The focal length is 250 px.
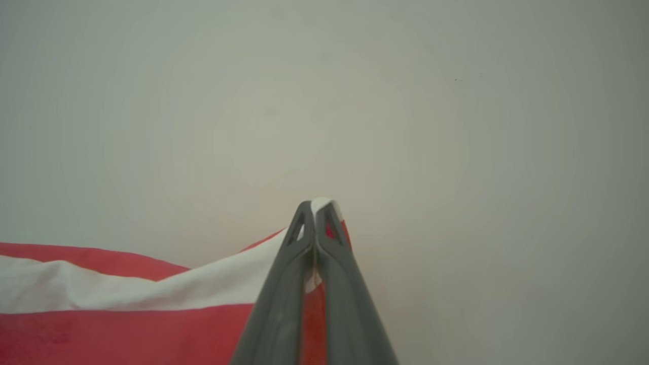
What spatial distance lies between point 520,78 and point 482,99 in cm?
3.6

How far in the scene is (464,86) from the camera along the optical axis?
0.765ft

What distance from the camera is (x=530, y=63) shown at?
0.711 ft

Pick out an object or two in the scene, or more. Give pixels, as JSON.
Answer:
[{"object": "garment", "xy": [101, 314]}]

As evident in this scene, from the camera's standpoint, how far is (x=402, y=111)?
253mm

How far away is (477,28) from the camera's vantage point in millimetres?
222

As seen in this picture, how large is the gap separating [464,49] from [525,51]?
0.172 feet

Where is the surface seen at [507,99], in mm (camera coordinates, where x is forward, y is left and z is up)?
(229, -172, 97)

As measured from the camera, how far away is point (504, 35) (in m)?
0.217

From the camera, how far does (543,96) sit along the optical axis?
222 mm

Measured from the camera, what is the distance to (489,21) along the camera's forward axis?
219 mm

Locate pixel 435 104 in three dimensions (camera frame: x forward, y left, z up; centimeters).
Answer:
(24.3, -10.9, 9.6)

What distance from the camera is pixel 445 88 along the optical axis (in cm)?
23.7
